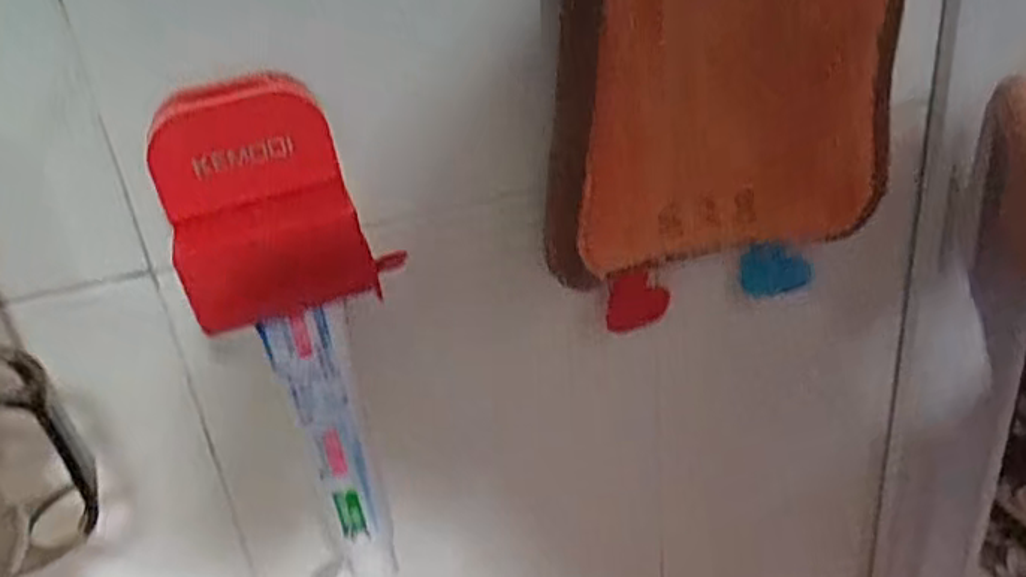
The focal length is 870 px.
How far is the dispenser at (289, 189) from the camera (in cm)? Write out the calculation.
Opposite edges: (241, 77), (303, 311)
Actual size: about 8.0 cm
Size in the image = sqrt((303 - 241)^2 + (311 - 77)^2) = 242 px
Distance = focal length * actual size / size in the image = 870 * 8.0 / 242 = 28.8 cm
